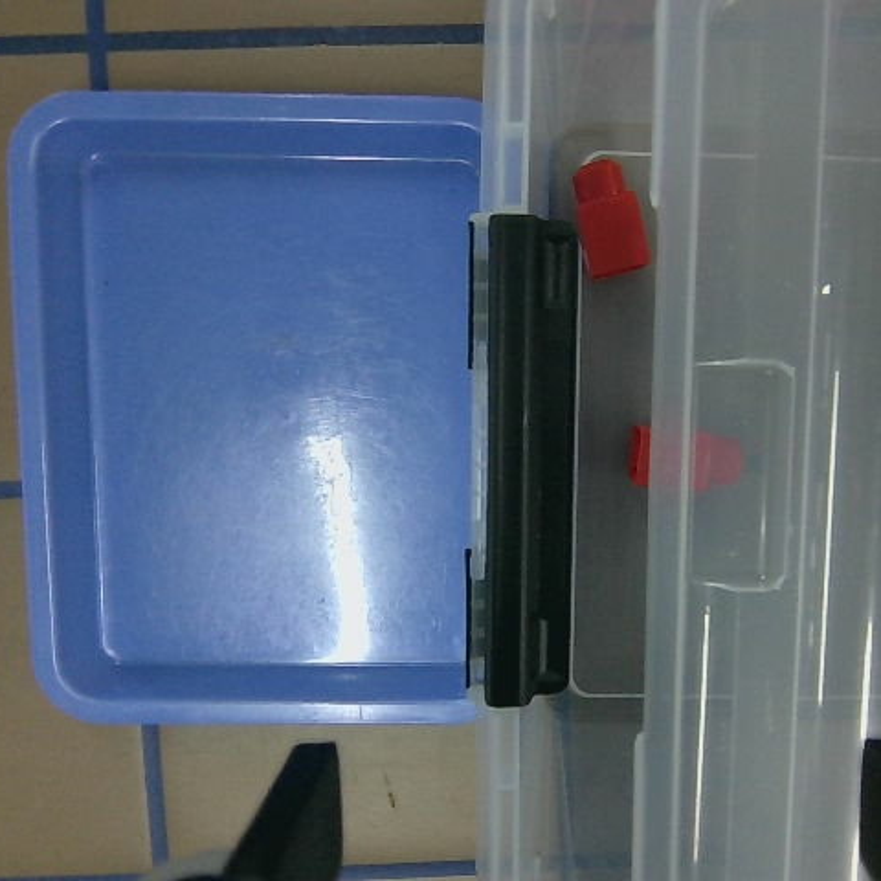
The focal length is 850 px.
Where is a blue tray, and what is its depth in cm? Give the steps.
Location: (237, 265)
Edges: (244, 96), (244, 720)
Span in pixels = 720 − 96 = 624 px
Real span ≈ 33.1 cm
Distance = focal length × real span ÷ span in pixels = 850 × 33.1 ÷ 624 = 45.1 cm
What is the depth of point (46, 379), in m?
0.443
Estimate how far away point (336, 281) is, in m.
0.466
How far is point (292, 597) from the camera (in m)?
0.483
